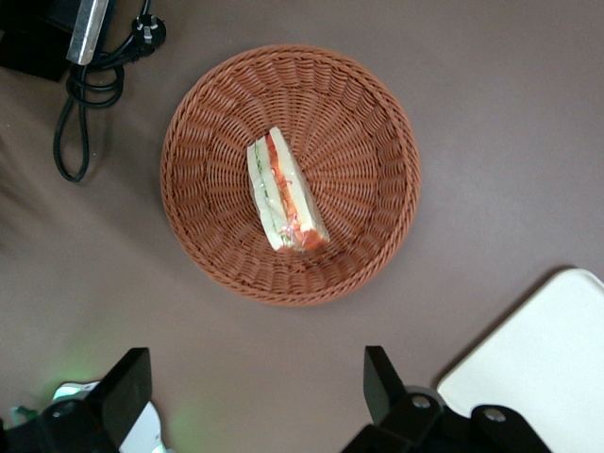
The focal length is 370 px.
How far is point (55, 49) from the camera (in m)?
0.407
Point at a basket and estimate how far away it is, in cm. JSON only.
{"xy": [344, 126], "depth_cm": 43.2}
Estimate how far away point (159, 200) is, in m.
0.482
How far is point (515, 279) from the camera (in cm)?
47.5
